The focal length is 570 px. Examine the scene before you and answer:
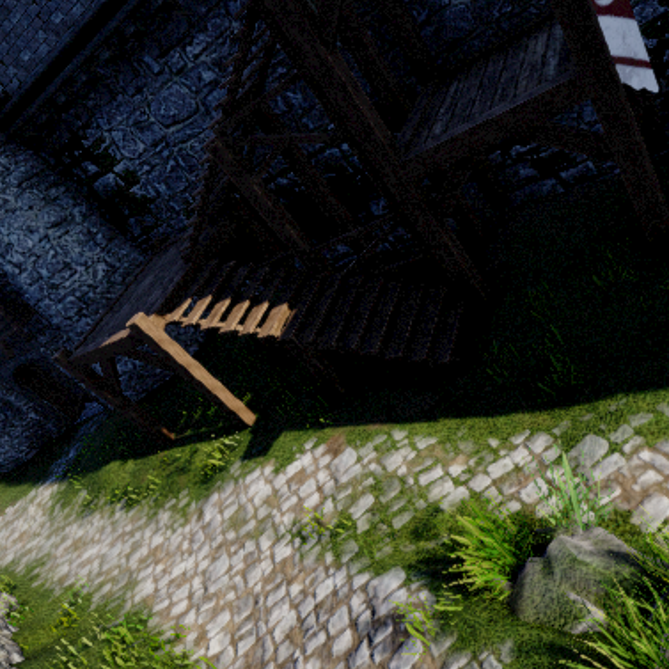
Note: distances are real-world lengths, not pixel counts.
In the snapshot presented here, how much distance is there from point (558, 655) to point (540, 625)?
404 mm

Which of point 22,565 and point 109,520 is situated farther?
point 22,565

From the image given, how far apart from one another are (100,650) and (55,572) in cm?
493

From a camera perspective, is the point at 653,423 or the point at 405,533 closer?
the point at 653,423

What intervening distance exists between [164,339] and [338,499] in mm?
4480

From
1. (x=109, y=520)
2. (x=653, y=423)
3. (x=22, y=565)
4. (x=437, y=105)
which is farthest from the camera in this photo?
(x=22, y=565)

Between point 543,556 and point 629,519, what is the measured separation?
1138 millimetres

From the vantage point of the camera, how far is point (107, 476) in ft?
48.9

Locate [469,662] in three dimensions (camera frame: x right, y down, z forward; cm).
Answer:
(119, 288, 484)

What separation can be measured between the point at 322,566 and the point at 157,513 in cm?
572

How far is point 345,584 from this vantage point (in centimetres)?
702

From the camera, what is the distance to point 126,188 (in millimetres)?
15778

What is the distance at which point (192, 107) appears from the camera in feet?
43.4

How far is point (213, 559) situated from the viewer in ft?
31.6

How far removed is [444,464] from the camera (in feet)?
25.8

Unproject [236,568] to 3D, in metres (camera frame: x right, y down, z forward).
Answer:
(-1.53, 3.75, 9.06)

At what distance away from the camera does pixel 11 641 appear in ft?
33.0

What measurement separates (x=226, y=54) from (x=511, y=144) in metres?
6.17

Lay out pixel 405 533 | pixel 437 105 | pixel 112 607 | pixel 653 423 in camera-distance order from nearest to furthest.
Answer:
1. pixel 653 423
2. pixel 405 533
3. pixel 437 105
4. pixel 112 607

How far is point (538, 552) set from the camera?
5390mm

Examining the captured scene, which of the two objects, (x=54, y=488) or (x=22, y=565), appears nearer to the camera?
(x=22, y=565)

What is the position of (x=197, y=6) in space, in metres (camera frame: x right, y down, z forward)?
(-2.66, -6.46, 11.52)

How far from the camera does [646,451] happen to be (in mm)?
5959
